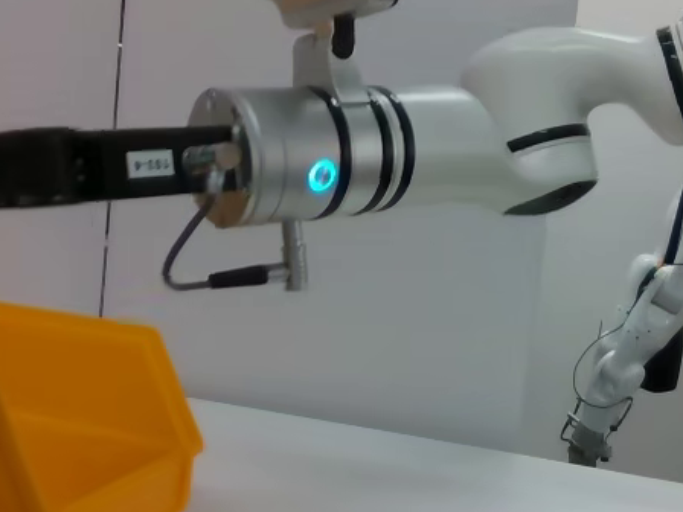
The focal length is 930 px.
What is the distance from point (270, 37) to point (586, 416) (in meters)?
1.278

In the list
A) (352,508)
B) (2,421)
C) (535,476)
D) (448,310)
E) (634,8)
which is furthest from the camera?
(634,8)

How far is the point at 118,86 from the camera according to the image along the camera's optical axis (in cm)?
86.2

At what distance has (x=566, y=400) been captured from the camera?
2.479 metres

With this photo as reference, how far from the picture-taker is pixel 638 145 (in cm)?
241.7

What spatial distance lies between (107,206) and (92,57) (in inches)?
5.27

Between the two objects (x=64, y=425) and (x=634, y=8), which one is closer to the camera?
(x=64, y=425)

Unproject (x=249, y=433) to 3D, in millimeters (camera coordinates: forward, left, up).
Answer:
(742, 74, -143)

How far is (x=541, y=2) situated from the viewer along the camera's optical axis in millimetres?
790

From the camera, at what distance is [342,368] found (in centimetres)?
83.7

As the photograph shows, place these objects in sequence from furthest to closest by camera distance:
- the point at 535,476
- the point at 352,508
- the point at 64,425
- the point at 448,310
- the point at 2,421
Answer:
the point at 448,310 > the point at 535,476 > the point at 352,508 > the point at 64,425 > the point at 2,421

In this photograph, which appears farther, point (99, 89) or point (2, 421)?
point (99, 89)

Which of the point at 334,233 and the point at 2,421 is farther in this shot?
the point at 334,233

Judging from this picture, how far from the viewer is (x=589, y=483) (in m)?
0.705

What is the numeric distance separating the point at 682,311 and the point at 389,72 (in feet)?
3.877

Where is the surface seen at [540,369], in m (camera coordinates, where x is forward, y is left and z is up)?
(2.483, -0.535, -0.306)

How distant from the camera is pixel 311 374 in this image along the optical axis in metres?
0.843

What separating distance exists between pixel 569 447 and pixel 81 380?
1589 millimetres

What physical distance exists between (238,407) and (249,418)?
34 millimetres

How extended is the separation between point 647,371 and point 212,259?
1308 mm

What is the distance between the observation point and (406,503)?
618 mm

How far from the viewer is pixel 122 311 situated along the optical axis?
87.7 centimetres

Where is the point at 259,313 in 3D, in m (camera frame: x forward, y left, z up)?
(0.850, 0.075, -0.053)
